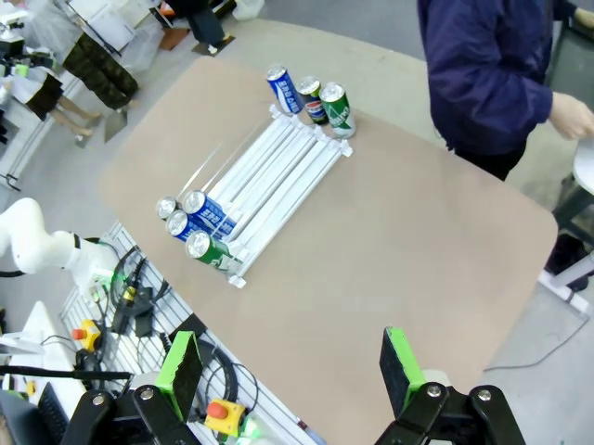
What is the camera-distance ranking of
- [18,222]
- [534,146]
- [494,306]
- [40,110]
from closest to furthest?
[494,306] < [18,222] < [534,146] < [40,110]

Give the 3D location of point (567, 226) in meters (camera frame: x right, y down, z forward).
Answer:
(1.190, -0.022, 1.159)

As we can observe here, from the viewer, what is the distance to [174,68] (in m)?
2.71

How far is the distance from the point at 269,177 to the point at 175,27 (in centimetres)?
328.4

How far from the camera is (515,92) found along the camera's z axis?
17.89 inches

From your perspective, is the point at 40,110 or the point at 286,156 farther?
the point at 40,110

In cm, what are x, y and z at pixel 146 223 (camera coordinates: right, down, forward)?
(-41.0, -2.1, 85.3)

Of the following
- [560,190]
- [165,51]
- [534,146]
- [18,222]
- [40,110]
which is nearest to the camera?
[18,222]

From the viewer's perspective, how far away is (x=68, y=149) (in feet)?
9.66

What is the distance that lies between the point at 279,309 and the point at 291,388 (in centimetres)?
15.8

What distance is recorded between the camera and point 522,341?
118.7 cm

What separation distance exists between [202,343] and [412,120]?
5.022 ft

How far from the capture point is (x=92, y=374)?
0.64 metres

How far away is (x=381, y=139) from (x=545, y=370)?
1.27 m

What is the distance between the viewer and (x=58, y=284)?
227.5cm

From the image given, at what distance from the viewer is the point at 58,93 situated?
2.28m

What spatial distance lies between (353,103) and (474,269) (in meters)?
1.55

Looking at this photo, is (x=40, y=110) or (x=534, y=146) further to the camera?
(x=40, y=110)

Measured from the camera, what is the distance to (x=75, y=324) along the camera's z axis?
102.3cm

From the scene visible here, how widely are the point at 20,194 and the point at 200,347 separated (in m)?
3.97

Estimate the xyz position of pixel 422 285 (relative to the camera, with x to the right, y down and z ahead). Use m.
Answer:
(0.224, 0.096, 0.577)

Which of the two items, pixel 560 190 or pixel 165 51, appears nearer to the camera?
pixel 560 190

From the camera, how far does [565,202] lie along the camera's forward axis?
3.731 feet
